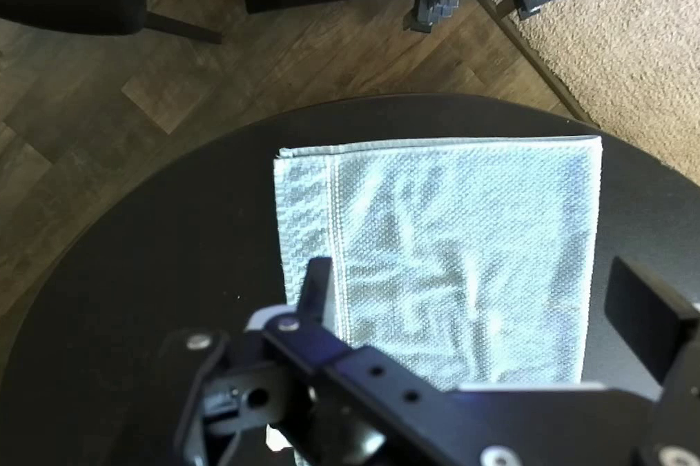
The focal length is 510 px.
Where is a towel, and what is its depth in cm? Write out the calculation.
Location: (451, 219)
Endpoints: (282, 266), (592, 261)
Size in pixels = √((592 − 282)² + (266 − 261)²) = 310 px
True size ≈ 33.6 cm
Distance = focal length × true size ÷ size in pixels = 510 × 33.6 ÷ 310 = 55.3 cm
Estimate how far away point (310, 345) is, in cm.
10.8
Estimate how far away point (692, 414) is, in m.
0.08
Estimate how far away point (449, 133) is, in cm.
51.4
